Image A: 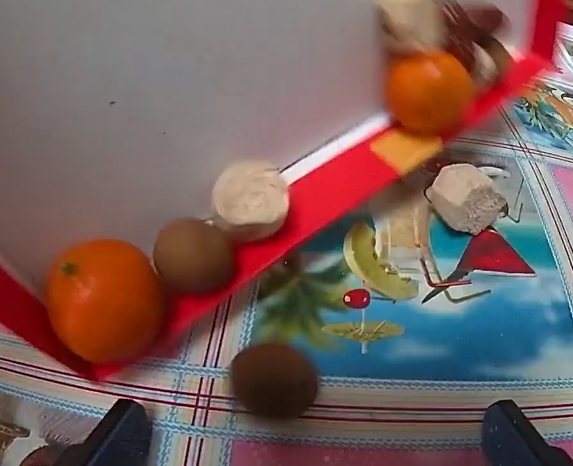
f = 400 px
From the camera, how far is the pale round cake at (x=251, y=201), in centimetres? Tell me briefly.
Roughly 11.9 cm from the viewpoint.
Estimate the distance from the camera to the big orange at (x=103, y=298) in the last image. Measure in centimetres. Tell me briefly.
Maybe 9.7 cm.
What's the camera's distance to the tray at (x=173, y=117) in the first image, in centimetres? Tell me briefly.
Looks like 10.7 cm.
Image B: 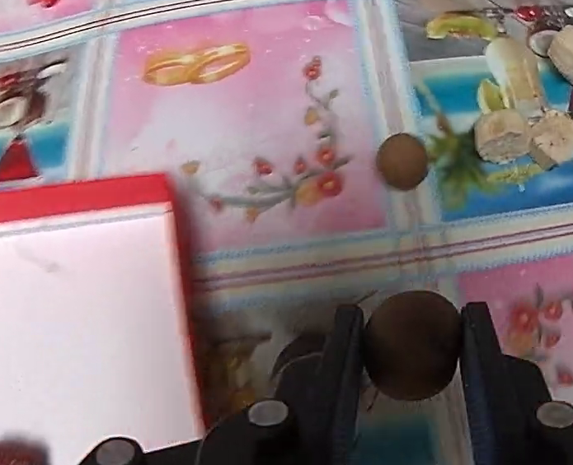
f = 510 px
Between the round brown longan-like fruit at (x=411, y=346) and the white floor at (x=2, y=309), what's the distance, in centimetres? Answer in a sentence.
I get 17.6 cm.
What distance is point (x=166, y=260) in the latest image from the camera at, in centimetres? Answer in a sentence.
Point (x=166, y=260) in the latest image sits about 19.9 cm away.
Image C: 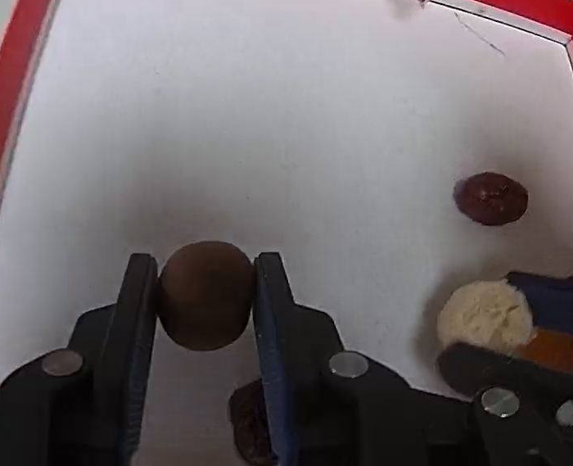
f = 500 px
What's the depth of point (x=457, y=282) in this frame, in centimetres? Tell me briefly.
17.6 cm, roughly.
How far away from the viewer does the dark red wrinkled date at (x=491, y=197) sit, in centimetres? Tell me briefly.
17.2 cm, roughly.
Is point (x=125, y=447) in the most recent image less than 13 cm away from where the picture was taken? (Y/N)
Y
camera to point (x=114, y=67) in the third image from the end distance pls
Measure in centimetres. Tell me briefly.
Roughly 9.0 cm from the viewpoint.
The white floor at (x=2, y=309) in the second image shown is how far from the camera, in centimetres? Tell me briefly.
Maybe 19.4 cm.
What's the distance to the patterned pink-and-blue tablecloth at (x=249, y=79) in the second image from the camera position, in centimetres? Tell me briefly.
About 23.0 cm from the camera.
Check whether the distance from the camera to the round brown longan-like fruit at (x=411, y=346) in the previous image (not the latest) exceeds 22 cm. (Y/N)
N
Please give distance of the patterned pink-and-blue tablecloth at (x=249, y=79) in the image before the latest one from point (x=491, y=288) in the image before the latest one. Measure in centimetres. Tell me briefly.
Looks like 14.2 cm.
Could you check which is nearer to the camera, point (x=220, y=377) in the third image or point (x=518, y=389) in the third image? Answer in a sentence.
The nearer one is point (x=518, y=389) in the third image.
